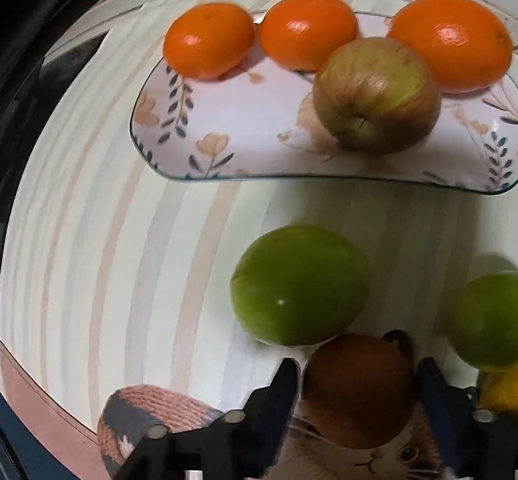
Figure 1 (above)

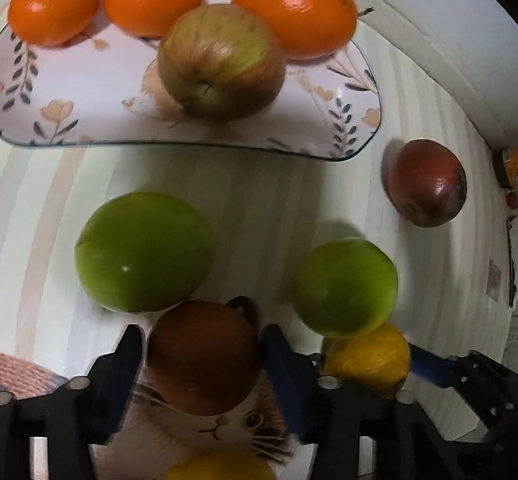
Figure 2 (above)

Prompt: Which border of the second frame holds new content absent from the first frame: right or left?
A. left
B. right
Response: B

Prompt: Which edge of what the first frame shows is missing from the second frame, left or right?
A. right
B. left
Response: B

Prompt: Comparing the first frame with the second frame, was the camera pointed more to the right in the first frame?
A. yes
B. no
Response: B

